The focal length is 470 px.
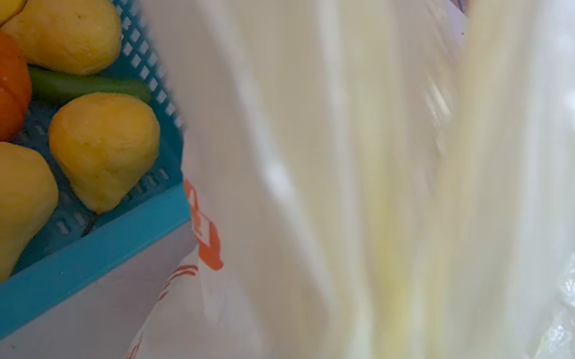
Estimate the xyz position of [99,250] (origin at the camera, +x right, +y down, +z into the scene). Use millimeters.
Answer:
(-71, 24, 227)

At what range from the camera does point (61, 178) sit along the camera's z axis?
33.9 centimetres

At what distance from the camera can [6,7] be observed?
0.333 m

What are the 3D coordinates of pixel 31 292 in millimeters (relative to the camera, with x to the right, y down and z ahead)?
(-88, 35, 214)

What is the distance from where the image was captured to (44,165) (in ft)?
0.965

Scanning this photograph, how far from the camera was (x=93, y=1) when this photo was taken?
0.336m

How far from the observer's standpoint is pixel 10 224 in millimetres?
278

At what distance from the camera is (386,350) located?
0.071 m

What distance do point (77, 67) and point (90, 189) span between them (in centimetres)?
8.0

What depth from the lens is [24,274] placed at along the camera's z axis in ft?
0.706

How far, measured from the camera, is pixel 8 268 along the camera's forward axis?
293mm

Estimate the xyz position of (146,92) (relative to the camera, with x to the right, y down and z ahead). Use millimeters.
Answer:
(-93, -60, 364)

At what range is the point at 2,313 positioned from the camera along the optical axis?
8.22 inches
